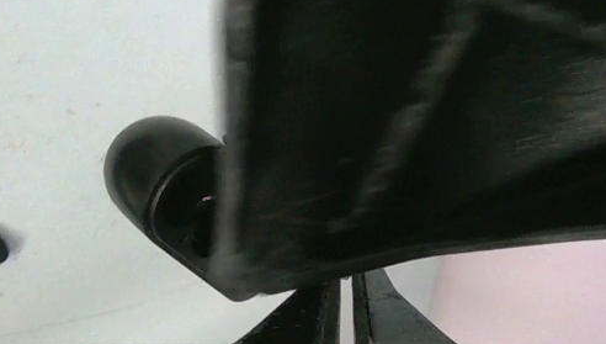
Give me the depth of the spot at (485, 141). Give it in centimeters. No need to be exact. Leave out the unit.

7

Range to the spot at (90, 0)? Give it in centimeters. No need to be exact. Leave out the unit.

35

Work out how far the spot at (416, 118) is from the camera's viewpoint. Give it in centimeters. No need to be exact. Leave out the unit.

7

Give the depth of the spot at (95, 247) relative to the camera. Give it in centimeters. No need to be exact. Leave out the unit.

39

